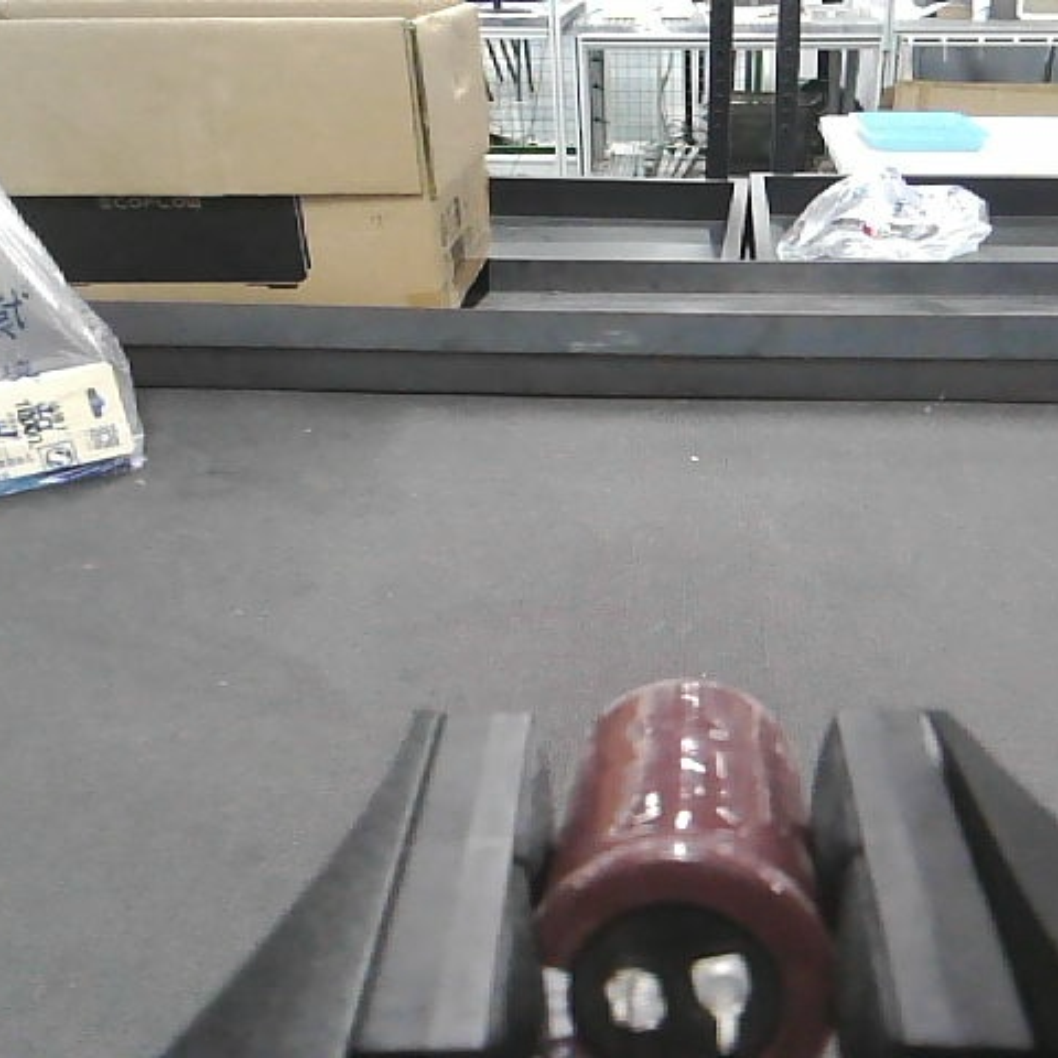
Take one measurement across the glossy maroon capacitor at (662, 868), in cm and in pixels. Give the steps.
Real span ≈ 2.3 cm
Endpoints: (549, 868), (812, 868)
Span in pixels = 812 - 549 = 263 px
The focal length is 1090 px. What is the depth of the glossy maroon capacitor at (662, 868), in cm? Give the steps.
Distance from the camera = focal length × real span / span in pixels = 1090 × 2.3 / 263 = 9.5 cm
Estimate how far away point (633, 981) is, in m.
0.09
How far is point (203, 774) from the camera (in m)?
0.52
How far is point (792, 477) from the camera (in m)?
0.78
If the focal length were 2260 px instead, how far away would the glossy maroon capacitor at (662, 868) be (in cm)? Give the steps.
Distance from the camera = focal length × real span / span in pixels = 2260 × 2.3 / 263 = 19.8 cm
